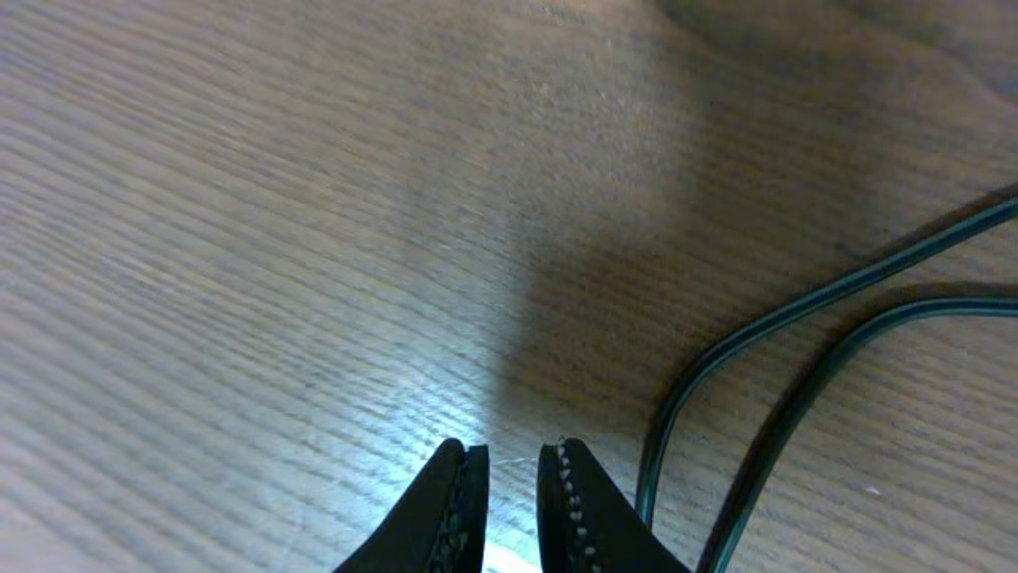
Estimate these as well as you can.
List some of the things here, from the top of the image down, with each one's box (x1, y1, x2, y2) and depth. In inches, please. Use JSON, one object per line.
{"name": "black cable", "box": [635, 183, 1018, 527], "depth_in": 4.7}
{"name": "black cable", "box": [698, 298, 1018, 573], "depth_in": 4.6}

